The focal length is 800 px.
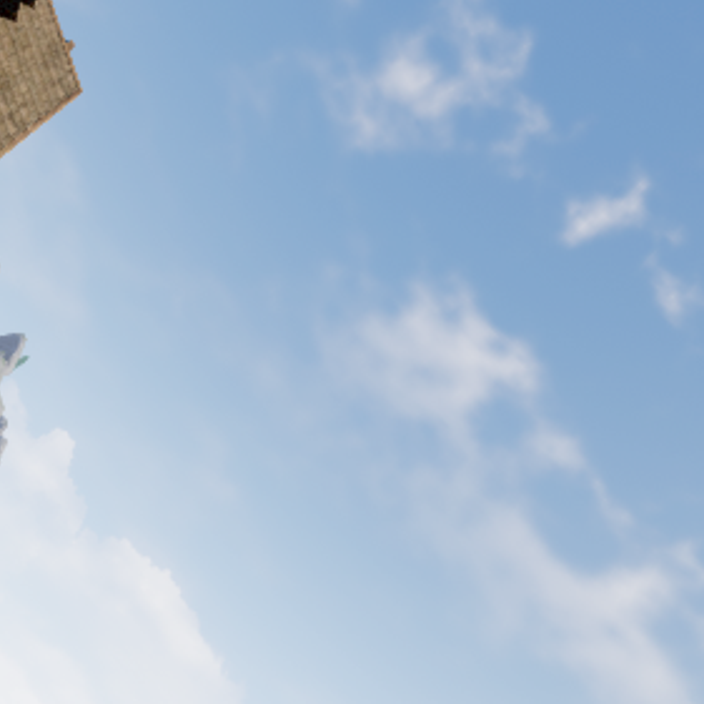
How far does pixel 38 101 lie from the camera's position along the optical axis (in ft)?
45.8

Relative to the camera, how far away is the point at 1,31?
42.8 feet

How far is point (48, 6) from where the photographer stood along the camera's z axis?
14483 millimetres

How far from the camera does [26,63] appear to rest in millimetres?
13670

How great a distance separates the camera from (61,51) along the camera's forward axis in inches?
582

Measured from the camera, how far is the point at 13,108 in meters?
13.2
